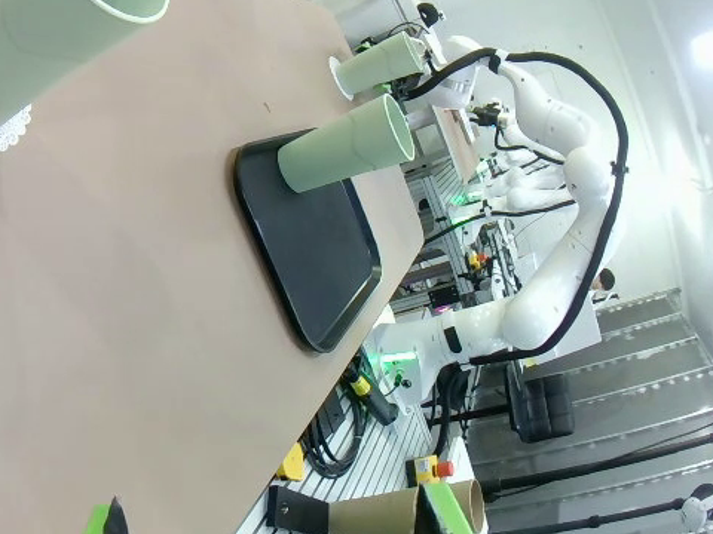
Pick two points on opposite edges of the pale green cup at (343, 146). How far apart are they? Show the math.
Real span ≈ 6.9 cm
Edges: (335, 121), (353, 176)
Span in the image = √((353 - 335)² + (176 - 121)²) = 58 px
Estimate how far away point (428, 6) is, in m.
3.007
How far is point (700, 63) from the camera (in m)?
2.508
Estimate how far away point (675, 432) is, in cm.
322.5
